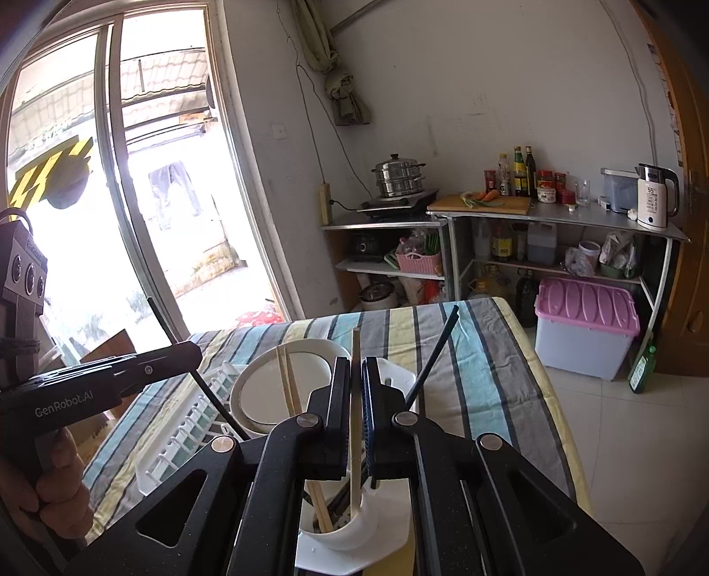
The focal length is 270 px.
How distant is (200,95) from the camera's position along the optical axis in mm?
2050

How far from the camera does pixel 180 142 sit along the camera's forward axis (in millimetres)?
2254

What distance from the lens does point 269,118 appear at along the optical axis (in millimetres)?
1142

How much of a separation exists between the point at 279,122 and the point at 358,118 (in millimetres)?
536

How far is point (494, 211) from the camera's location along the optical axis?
915 millimetres

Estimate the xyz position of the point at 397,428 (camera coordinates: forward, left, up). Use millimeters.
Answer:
(75, -14, -39)

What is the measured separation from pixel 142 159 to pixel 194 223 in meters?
1.021

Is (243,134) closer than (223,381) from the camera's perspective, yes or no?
No

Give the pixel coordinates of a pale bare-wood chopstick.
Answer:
(356, 399)

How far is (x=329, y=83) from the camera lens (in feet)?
4.256

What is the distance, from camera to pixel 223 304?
2667 mm

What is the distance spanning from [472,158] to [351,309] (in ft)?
3.946

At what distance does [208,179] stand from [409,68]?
2459mm

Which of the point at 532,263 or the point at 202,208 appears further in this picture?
the point at 202,208

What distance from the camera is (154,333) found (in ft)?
3.430

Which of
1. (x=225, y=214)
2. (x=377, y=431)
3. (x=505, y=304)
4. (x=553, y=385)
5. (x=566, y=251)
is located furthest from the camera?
(x=225, y=214)

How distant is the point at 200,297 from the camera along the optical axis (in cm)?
289.2

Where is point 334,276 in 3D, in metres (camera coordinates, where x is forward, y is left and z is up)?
(1.665, 0.111, 0.128)
